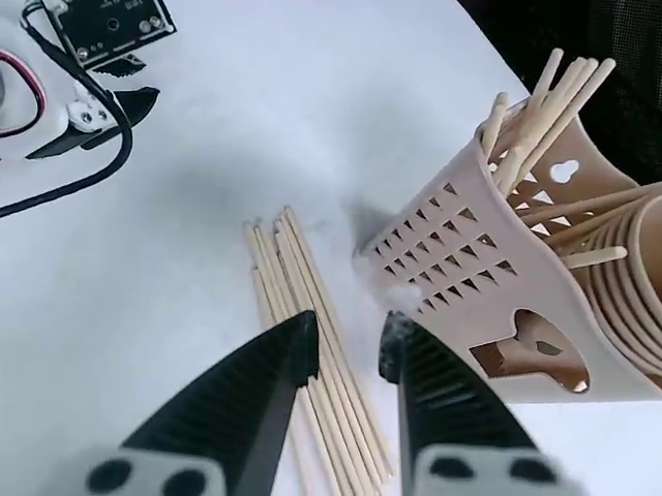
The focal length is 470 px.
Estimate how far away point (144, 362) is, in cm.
27.4
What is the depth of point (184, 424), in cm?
8.8
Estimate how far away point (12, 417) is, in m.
0.242
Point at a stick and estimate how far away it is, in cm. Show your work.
Position in the image: (575, 260)
Edges: (564, 263), (627, 250)
Span in pixels = sqrt((627 - 564)^2 + (263 - 250)^2) = 64 px
True span ≈ 2.6 cm
Depth = focal length * true span / span in pixels = 470 * 2.6 / 64 = 19.1 cm
